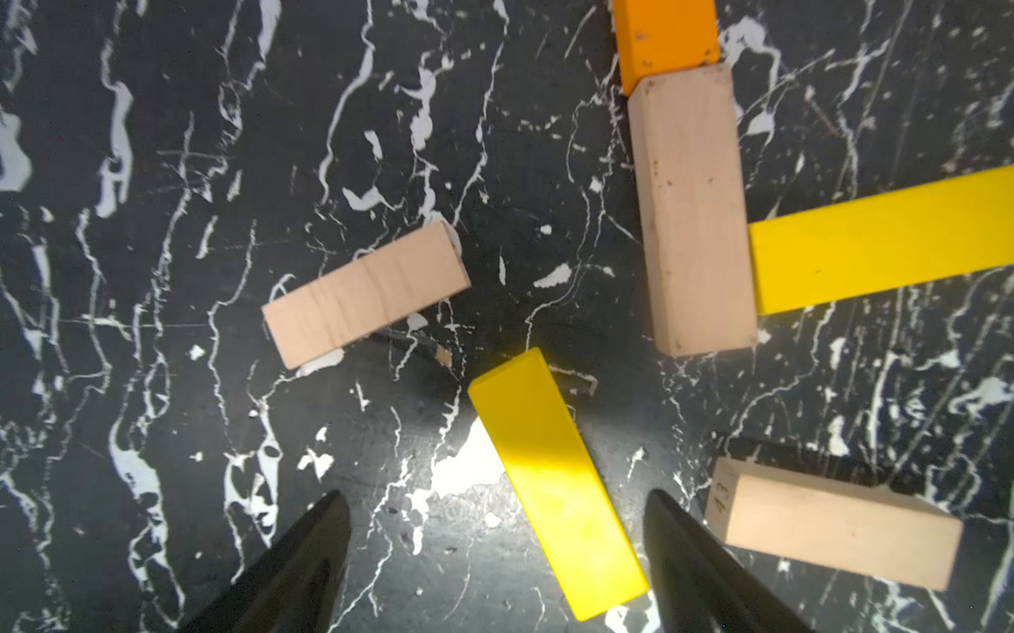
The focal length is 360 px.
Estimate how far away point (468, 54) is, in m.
0.134
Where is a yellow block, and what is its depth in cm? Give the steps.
Position in the image: (515, 394)
Edge pixels: (501, 365), (614, 606)
Span in pixels = √((614 − 501)² + (606 − 365)²) = 266 px
Actual span ≈ 9.1 cm
Depth = focal length × actual span ÷ span in pixels = 360 × 9.1 ÷ 266 = 12.3 cm
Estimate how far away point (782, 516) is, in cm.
12.2
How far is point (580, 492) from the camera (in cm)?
12.2
